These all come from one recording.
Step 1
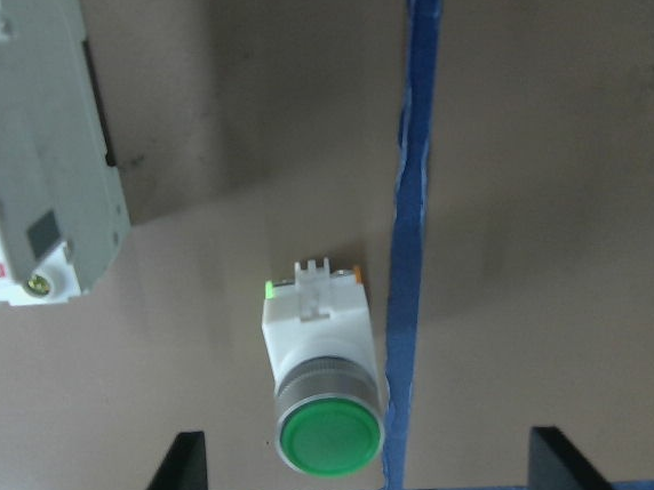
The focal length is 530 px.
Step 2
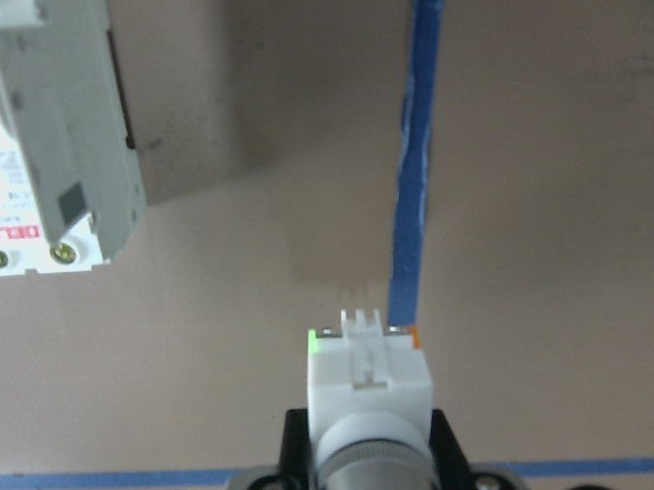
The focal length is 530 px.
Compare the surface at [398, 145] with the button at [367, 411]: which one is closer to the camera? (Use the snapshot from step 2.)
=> the button at [367, 411]
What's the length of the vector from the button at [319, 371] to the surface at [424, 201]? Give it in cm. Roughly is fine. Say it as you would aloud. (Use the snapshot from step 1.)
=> seven centimetres
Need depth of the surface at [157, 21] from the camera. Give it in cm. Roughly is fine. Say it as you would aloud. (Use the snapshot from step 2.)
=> fifteen centimetres
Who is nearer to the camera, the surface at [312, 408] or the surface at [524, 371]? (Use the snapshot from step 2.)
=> the surface at [312, 408]
